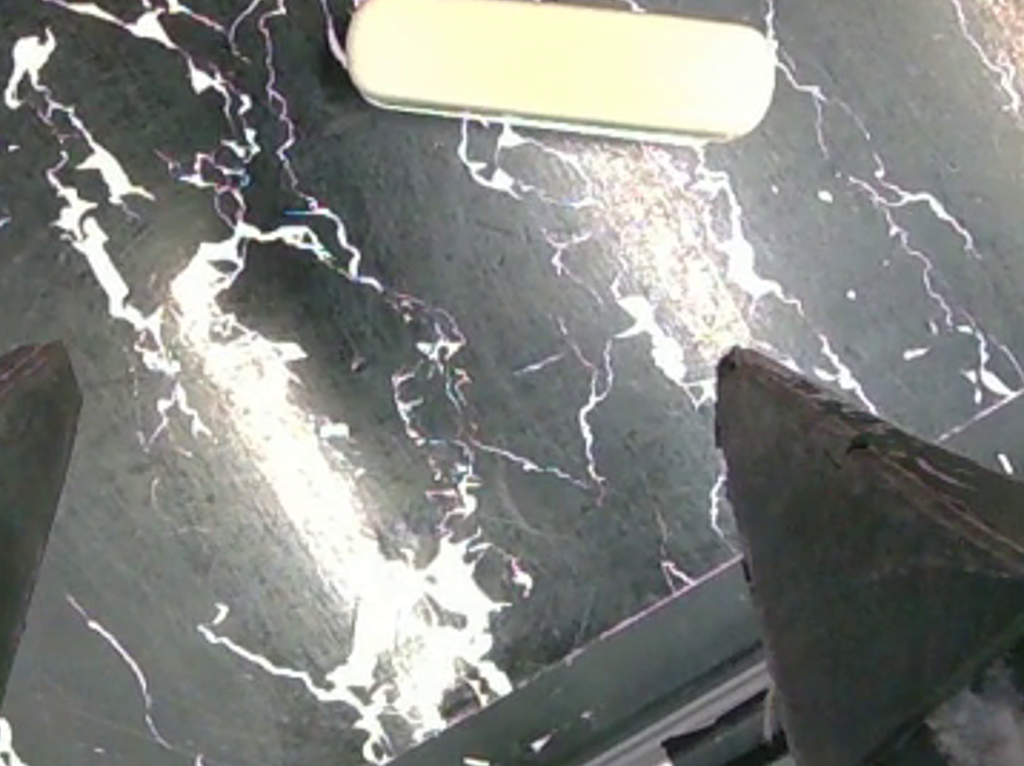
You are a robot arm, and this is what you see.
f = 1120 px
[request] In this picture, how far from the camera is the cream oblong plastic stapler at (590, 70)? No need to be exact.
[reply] 27 cm.
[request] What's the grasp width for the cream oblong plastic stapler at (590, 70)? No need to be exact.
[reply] 3 cm.
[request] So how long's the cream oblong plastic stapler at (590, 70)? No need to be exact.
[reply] 10 cm.
